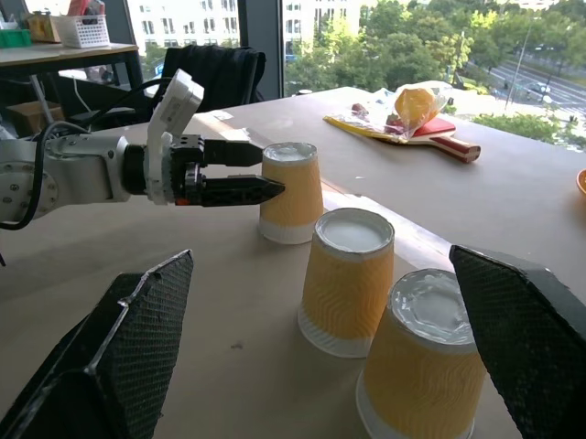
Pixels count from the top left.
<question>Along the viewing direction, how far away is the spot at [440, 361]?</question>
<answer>about 17.1 centimeters</answer>
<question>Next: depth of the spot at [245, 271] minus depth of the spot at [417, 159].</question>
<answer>about -20.6 centimeters</answer>
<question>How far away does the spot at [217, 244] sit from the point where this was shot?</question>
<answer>about 36.8 centimeters</answer>
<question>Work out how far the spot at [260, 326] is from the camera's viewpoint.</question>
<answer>about 27.6 centimeters</answer>
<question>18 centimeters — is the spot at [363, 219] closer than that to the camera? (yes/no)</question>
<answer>no</answer>
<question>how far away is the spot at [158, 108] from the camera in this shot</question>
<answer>about 29.6 centimeters</answer>
